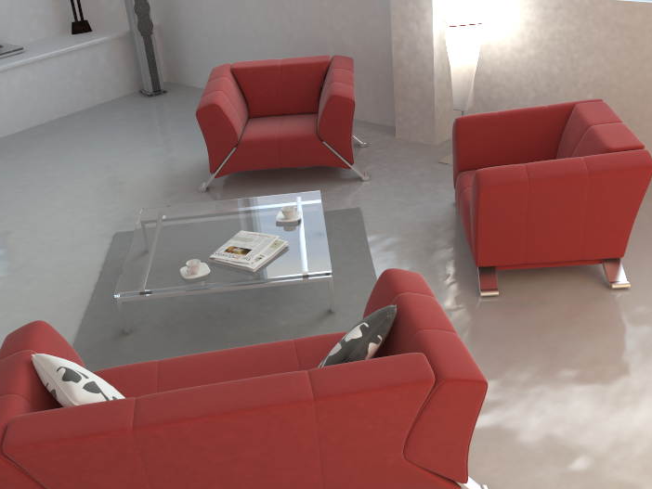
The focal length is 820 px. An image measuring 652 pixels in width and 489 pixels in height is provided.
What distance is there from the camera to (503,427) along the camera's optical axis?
3598 mm

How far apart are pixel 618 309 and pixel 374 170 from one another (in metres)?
2.47

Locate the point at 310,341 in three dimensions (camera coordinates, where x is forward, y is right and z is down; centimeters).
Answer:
(361, -7, 42)

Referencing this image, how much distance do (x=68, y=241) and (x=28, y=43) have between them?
3589 millimetres

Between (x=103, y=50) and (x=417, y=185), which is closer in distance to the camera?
(x=417, y=185)

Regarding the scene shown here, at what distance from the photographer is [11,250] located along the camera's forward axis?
220 inches

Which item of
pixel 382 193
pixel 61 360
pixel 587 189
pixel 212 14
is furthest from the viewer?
pixel 212 14

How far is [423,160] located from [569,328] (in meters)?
2.48

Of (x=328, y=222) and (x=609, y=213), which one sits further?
(x=328, y=222)

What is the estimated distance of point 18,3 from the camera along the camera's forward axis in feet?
26.9

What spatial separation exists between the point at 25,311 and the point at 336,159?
2.44 metres

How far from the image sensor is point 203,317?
460cm

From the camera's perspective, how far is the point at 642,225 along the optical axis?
5.17 meters

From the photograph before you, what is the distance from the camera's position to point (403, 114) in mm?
6770

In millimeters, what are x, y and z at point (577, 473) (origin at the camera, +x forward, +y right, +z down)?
(3315, 1014, 926)

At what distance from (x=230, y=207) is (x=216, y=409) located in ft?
8.68

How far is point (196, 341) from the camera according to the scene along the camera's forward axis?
4389 millimetres

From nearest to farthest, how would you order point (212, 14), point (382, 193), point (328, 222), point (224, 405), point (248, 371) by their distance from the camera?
point (224, 405) < point (248, 371) < point (328, 222) < point (382, 193) < point (212, 14)

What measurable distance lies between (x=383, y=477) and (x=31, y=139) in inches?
228

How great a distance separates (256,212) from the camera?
5.10m

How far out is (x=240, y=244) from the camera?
15.3ft

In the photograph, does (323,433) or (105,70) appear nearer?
(323,433)

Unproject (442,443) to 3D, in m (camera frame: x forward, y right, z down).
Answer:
(2.94, 0.42, 0.71)
